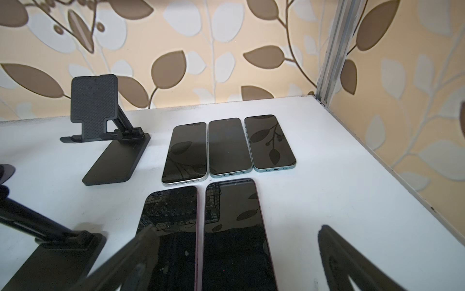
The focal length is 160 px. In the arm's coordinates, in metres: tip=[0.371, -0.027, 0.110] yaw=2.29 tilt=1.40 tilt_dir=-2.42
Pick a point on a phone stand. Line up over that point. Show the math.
Phone stand: at (96, 108)
Where the gripper would land: (240, 287)
Error right in the image ~ -0.213 m
Error up in the image ~ 0.180 m
Image right, in the arm's axes = (cos(yaw), sin(yaw)) = (cos(2.29), sin(2.29)) = (-0.659, 0.752)
Image up, in the arm's axes = (-sin(yaw), cos(yaw)) = (-0.752, -0.659)
Move = error right * image right + error up * image up = -0.213 * (-0.659, 0.752) + 0.180 * (-0.752, -0.659) = (0.005, -0.279) m
Target = tip + move = (0.371, -0.027) + (0.005, -0.279) = (0.376, -0.306) m
Distance to move = sqrt(0.005**2 + (-0.279)**2) = 0.279 m
Lined up already (within 0.02 m)? 0.279 >= 0.02, so no
